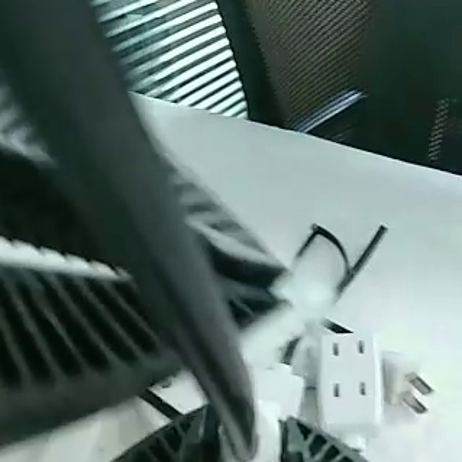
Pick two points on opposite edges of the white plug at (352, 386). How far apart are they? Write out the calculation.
Physical size: about 3.2 cm
Edges: (317, 386), (381, 386)
Size in the image = 381 - 317 = 64 px
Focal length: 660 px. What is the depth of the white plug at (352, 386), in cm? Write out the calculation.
Depth = focal length * physical size / size in the image = 660 * 3.2 / 64 = 33.0 cm
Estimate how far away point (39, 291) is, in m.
0.077
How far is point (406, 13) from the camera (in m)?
0.515
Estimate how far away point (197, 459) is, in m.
0.116
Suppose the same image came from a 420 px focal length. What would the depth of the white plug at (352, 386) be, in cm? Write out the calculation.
Depth = focal length * physical size / size in the image = 420 * 3.2 / 64 = 21.0 cm
